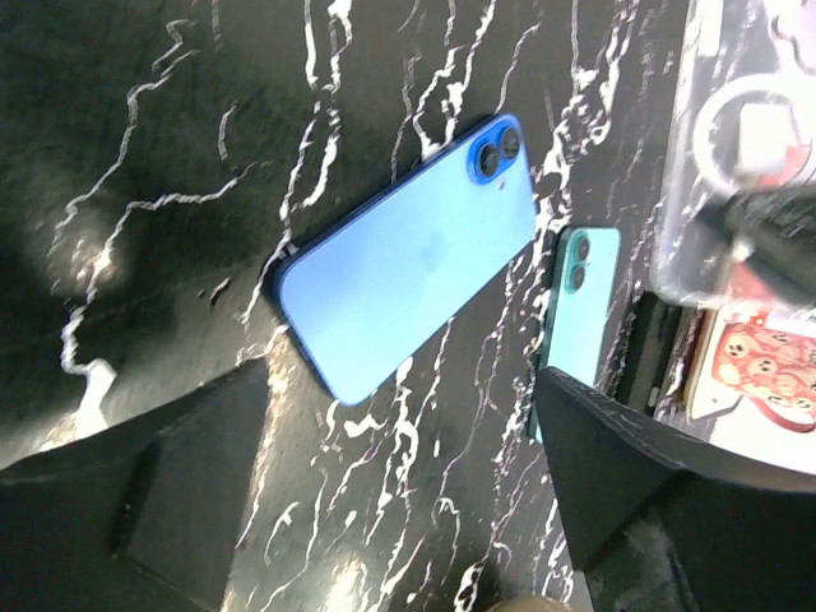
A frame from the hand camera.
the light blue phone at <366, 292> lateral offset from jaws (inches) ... 0.6 left
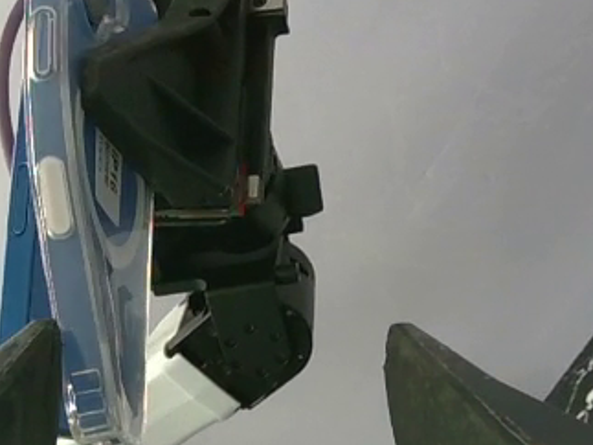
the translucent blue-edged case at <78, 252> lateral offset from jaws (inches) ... 1.5 left
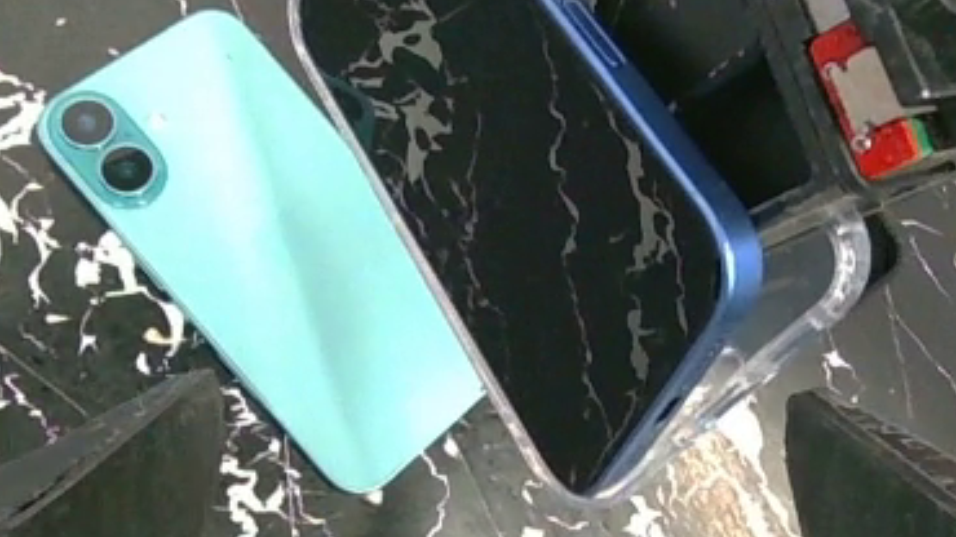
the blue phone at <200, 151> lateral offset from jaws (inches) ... 3.7 left
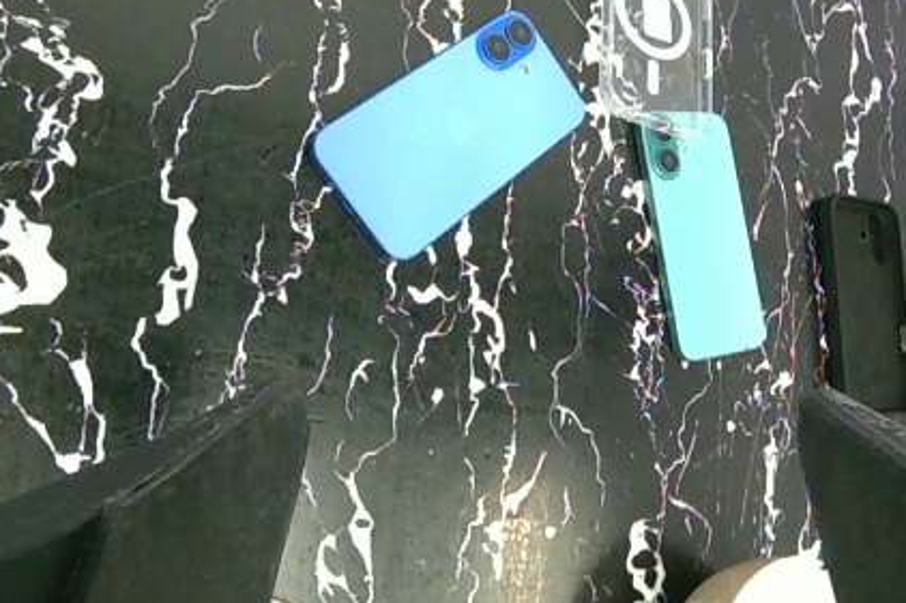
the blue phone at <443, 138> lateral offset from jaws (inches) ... 2.4 left
